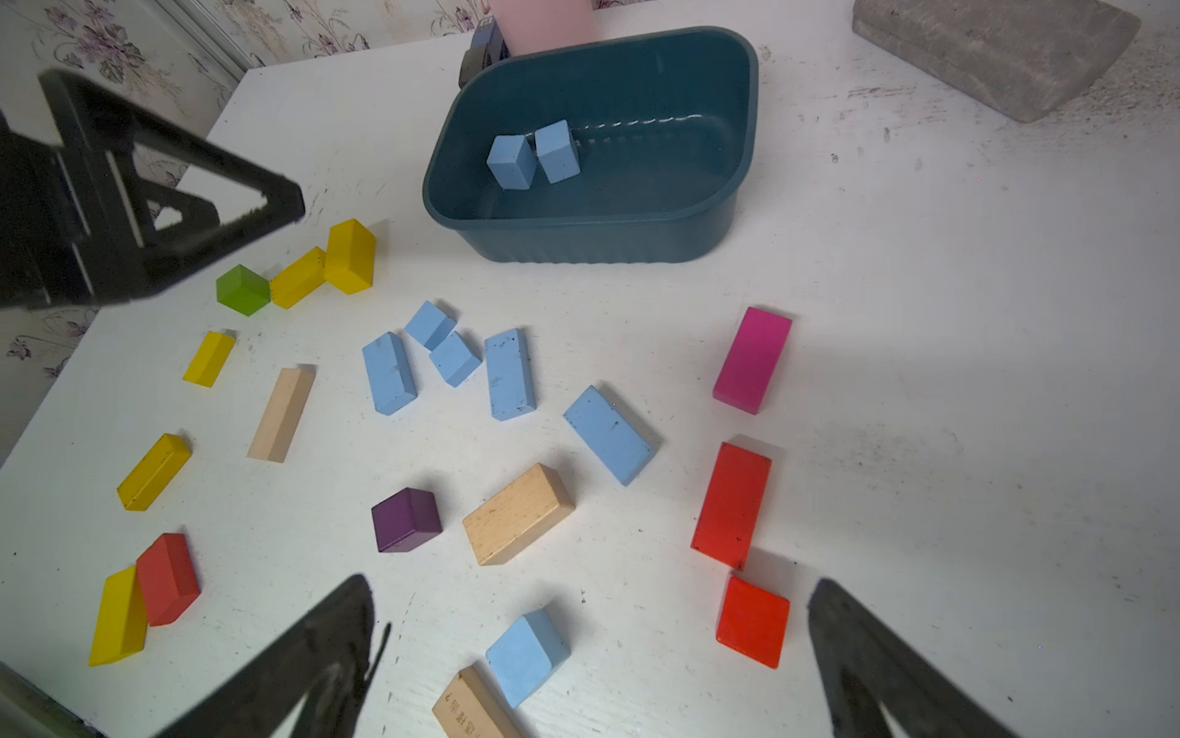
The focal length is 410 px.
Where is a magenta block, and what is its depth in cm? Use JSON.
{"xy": [759, 339], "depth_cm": 26.5}
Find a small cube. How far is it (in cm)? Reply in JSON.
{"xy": [510, 157], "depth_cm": 36.2}
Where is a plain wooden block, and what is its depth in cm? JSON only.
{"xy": [530, 505], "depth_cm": 25.1}
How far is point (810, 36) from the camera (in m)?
0.361
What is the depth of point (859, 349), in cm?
26.1
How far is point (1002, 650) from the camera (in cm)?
19.6
